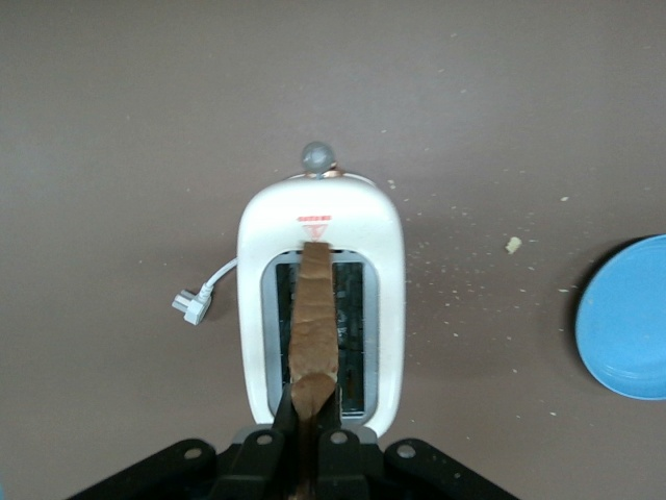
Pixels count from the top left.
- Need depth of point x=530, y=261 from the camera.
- About 0.462 m.
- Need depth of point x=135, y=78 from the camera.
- About 0.426 m.
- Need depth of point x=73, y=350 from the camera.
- About 0.490 m.
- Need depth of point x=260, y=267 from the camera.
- About 0.299 m.
